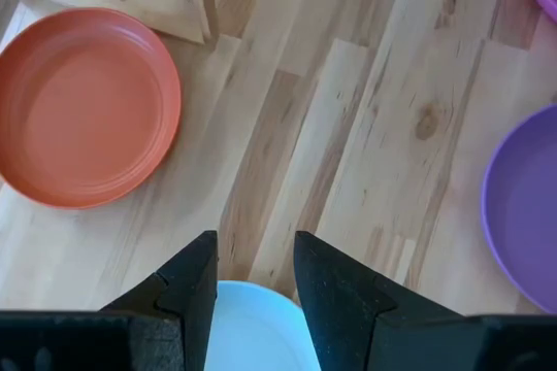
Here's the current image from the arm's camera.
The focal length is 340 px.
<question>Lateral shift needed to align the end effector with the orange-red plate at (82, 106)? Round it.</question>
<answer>6 inches left</answer>
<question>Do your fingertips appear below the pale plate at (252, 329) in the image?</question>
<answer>Nope</answer>
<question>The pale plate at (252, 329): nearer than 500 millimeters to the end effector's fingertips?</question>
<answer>Yep</answer>
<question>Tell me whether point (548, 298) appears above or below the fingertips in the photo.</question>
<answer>Below</answer>
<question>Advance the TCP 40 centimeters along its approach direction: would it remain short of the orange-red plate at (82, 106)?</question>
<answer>Nope</answer>
